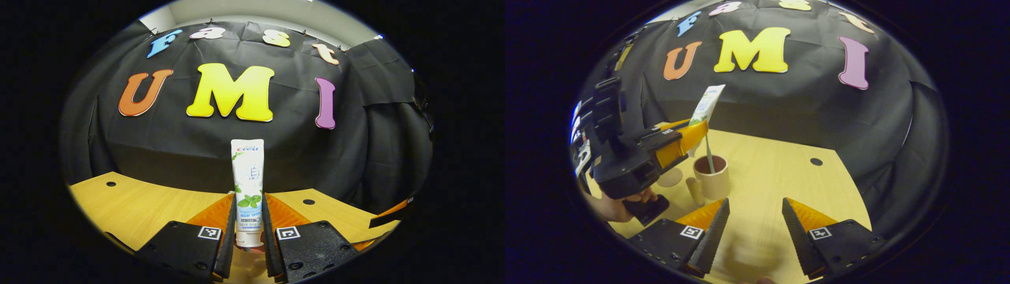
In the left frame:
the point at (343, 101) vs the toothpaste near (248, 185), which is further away the point at (343, 101)
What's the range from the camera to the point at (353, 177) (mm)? roughly 658 mm
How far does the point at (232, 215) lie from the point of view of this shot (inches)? roughly 4 in
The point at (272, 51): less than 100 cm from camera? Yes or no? yes
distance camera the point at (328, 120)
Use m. roughly 0.55 m
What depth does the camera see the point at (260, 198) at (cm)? roughly 12 cm
